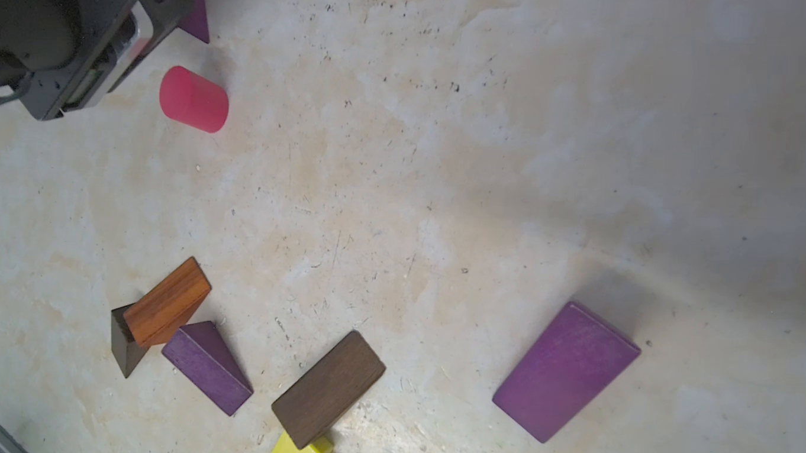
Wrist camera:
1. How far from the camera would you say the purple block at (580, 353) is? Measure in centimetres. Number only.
15.8
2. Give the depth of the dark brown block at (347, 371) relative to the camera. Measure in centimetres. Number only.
22.4
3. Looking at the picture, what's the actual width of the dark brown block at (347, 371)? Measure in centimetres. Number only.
3.0
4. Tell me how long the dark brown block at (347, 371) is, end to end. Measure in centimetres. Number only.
6.5
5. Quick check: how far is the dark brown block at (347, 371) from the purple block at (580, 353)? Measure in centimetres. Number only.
11.7
